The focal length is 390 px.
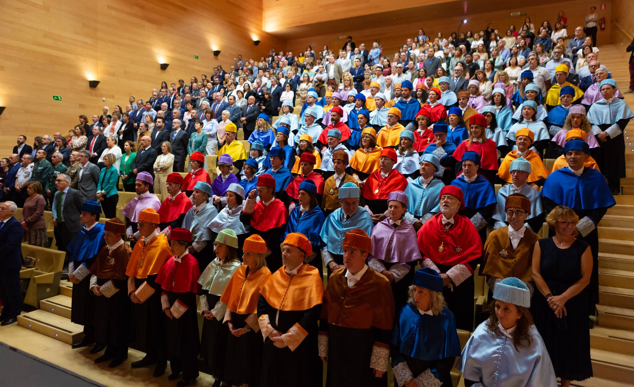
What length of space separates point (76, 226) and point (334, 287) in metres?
5.75

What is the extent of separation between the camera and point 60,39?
40.1 feet

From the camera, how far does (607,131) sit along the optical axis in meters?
5.36

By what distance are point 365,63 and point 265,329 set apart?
1137cm

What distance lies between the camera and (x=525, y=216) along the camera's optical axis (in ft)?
10.8

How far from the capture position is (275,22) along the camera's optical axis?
19672 millimetres

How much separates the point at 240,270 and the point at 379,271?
1.25m

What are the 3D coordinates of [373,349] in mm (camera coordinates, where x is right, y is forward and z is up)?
(415, 2859, -1141)

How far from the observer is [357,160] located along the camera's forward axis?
575 cm

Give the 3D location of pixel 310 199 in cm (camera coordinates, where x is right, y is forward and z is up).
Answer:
(-7, 429, -7)

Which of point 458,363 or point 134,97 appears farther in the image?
point 134,97

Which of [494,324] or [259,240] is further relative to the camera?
[259,240]

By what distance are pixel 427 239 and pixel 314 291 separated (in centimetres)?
115

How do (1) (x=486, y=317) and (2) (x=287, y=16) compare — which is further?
(2) (x=287, y=16)

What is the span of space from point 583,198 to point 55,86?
1391 centimetres

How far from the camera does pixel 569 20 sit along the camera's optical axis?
13898 millimetres

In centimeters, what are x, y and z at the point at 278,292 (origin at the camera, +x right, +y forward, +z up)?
(-31, 316, -80)

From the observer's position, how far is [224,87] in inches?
539

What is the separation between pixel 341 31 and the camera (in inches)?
741

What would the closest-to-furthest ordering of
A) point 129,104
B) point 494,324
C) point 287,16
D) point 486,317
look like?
point 494,324 → point 486,317 → point 129,104 → point 287,16

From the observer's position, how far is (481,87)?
802 cm

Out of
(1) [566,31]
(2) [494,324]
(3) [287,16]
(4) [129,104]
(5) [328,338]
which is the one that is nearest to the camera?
(2) [494,324]

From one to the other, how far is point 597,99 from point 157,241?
681cm
